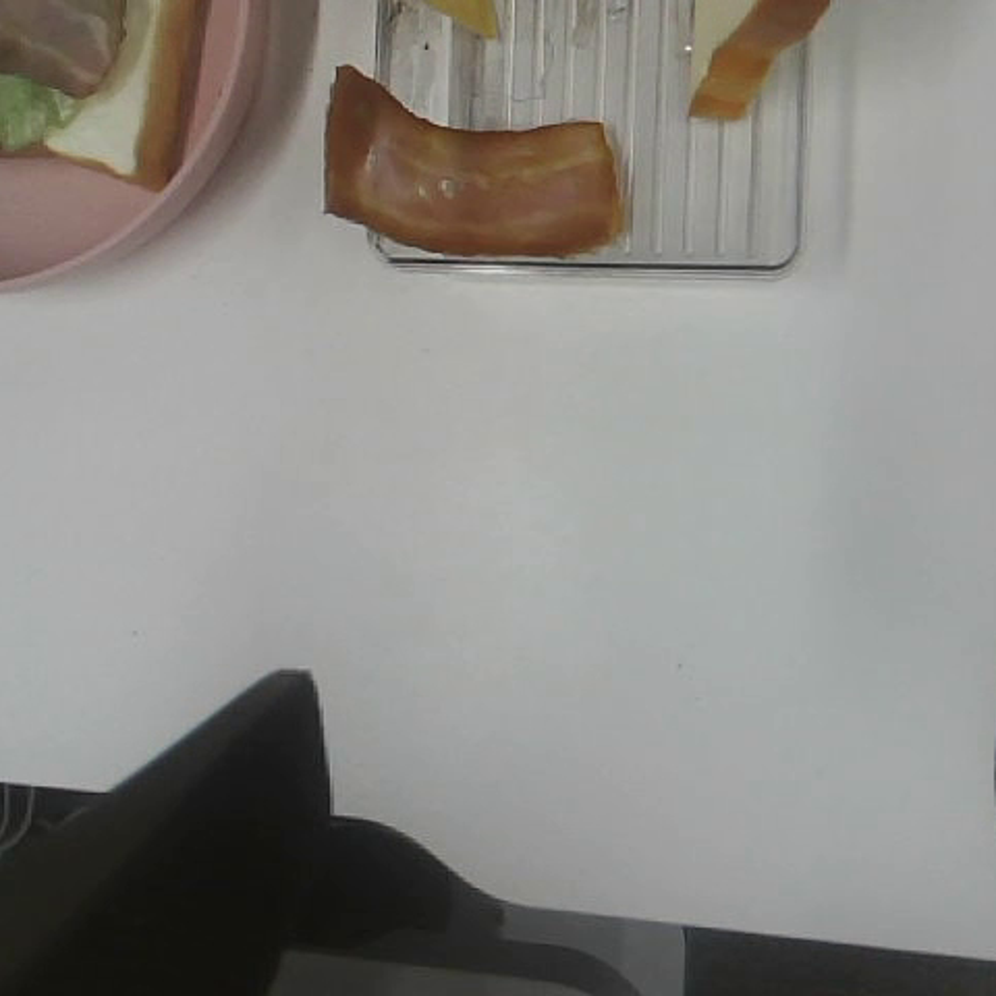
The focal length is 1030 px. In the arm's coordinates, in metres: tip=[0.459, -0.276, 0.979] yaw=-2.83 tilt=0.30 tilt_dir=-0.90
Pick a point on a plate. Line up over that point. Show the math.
Plate: at (57, 216)
Where the gripper would land: (704, 493)
Gap right in the picture ≈ -0.236 m
Gap up in the picture ≈ 0.096 m
Picture right, in the arm's axes = (cos(yaw), sin(yaw)) = (cos(-2.83), sin(-2.83)) = (-0.952, -0.307)
Picture up, in the arm's axes = (-sin(yaw), cos(yaw)) = (0.307, -0.952)
Move = gap right × picture right + gap up × picture up = -0.236 × (-0.952, -0.307) + 0.096 × (0.307, -0.952) = (0.254, -0.019) m
Goal = tip + move = (0.459, -0.276) + (0.254, -0.019) = (0.713, -0.295) m
Distance to move = √(0.254² + (-0.019)²) = 0.255 m
Lined up to begin with (within 0.02 m)? 0.255 ≥ 0.02, so no
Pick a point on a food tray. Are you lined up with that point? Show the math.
Food tray: at (712, 187)
Where the gripper would land: (704, 493)
Gap right in the picture ≈ 0.001 m
Gap up in the picture ≈ 0.106 m
Picture right, in the arm's axes = (cos(yaw), sin(yaw)) = (cos(-2.83), sin(-2.83)) = (-0.952, -0.307)
Picture up, in the arm's axes = (-sin(yaw), cos(yaw)) = (0.307, -0.952)
Move = gap right × picture right + gap up × picture up = 0.001 × (-0.952, -0.307) + 0.106 × (0.307, -0.952) = (0.032, -0.101) m
Goal = tip + move = (0.459, -0.276) + (0.032, -0.101) = (0.491, -0.377) m
Distance to move = √(0.032² + (-0.101)²) = 0.106 m
Lined up (within 0.02 m)? 0.106 ≥ 0.02, so no
